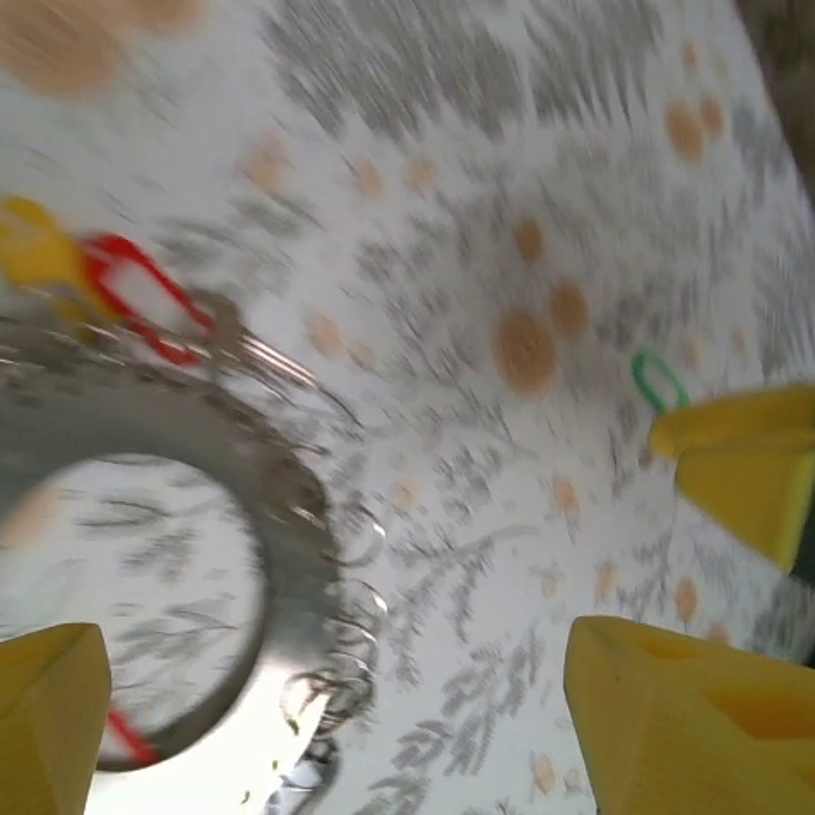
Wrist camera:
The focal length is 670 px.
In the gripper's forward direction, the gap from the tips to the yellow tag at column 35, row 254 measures 123 mm.
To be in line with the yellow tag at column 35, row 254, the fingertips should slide 86 mm to the left.
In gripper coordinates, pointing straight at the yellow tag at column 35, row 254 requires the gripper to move up.
